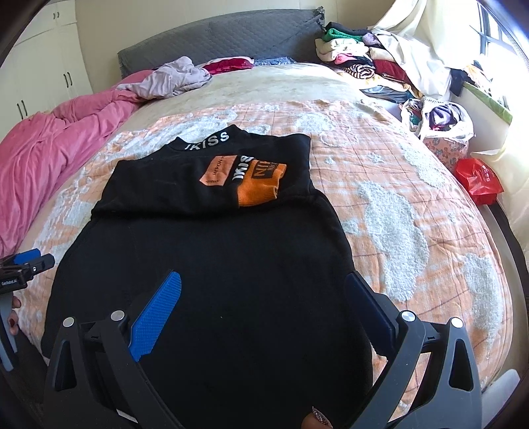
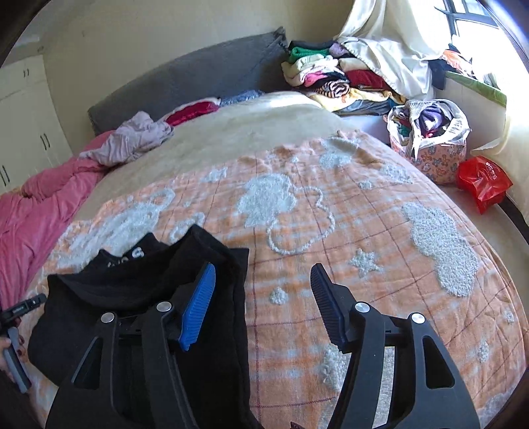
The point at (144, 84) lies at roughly 137.0 centimetres from the camera.
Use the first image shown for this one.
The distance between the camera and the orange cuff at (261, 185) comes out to 25.9 centimetres.
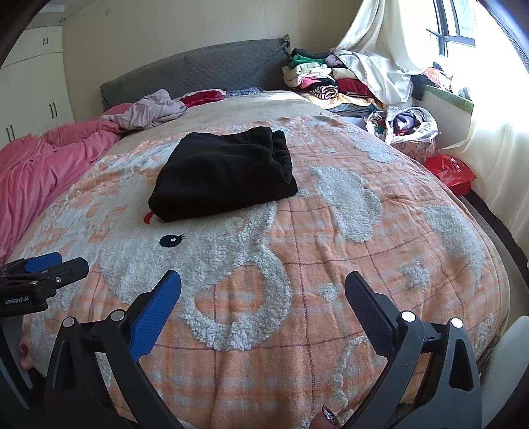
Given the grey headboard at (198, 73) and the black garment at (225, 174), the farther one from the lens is the grey headboard.
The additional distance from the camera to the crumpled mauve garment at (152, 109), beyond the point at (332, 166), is 62.8 centimetres.
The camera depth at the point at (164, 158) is 45.6 centimetres.
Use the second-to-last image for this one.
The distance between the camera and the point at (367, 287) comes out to 16.5 centimetres.
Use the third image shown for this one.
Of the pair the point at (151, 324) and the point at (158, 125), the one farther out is the point at (158, 125).
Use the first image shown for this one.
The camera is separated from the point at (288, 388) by 11.5 centimetres.
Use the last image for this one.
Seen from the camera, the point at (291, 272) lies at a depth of 17.5 centimetres.
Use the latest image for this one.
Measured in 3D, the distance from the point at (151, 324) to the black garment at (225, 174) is 20.4 centimetres.
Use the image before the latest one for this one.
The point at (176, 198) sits 39.4 centimetres from the camera.
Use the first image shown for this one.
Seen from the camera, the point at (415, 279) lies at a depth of 16.5 centimetres.
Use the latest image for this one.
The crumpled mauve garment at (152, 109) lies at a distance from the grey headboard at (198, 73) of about 99.2 centimetres.
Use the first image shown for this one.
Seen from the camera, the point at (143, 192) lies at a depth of 27.3 centimetres.
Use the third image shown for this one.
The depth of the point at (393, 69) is 111.8 centimetres.
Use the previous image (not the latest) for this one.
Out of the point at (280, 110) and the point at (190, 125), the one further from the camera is the point at (190, 125).
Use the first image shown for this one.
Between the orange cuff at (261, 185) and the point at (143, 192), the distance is 18.2 centimetres.
